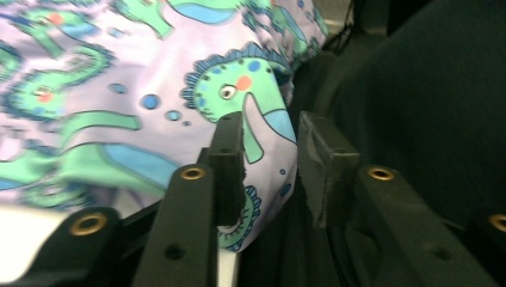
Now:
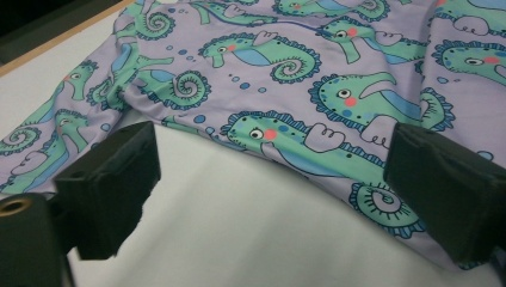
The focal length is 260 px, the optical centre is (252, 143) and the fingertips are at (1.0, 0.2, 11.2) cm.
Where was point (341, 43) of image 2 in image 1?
[36, 34]
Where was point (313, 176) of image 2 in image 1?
out of view
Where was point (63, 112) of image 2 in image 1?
out of view
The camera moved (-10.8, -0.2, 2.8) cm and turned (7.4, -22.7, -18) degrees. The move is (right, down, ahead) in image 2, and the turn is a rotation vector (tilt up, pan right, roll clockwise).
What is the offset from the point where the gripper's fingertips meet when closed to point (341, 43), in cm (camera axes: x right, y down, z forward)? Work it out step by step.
In image 1: (36, 34)
Lens distortion: small
Without the rotation = (36, 34) rotated by (-7.4, 22.7, 18) degrees = (205, 53)
Shift in x = 205 - 341 = -136 px
Pixels from centre = 205 - 252 = -47 px
Depth = (focal length × move right - pixels from centre × move ahead) / shift = (260 × (-10.8) - (-47) × 2.8) / (-136) = (-2808 - (-131.6)) / (-136) = -2676.4 / (-136) = 19.7 cm
Right of the camera = (x - centre x) × depth / focal length = (341 - 252) × 19.7 / 260 = 6.7 cm
Down from the camera = (y - centre y) × depth / focal length = (43 - 143) × 19.7 / 260 = -7.6 cm
Offset = (right, down, depth) - fingertips = (6.7, -7.6, 19.7) - (1.0, 0.2, 11.2) = (5.7, -7.8, 8.5) cm
Would closing now pinch that exact spot? no
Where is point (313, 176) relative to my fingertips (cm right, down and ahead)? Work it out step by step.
In image 1: out of view, so can't triangulate
Depth ≈ 13.7 cm
Right of the camera = (x - centre x) × depth / focal length = (313 - 252) × 13.7 / 260 = 3.2 cm
Down from the camera = (y - centre y) × depth / focal length = (176 - 143) × 13.7 / 260 = 1.7 cm
Offset = (right, down, depth) - fingertips = (3.2, 1.7, 13.7) - (1.0, 0.2, 11.2) = (2.2, 1.5, 2.5) cm
Would closing now pinch that exact spot? no
